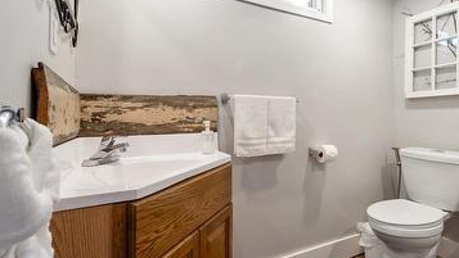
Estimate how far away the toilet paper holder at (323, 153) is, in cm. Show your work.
Edges: (309, 154), (338, 150)
Physical span ≈ 21.2 cm
Apparent span = sqrt((338 - 309)^2 + (154 - 150)^2) = 29 px
Focal length ≈ 270 px
Distance = focal length * physical span / apparent span = 270 * 21.2 / 29 = 197.4 cm
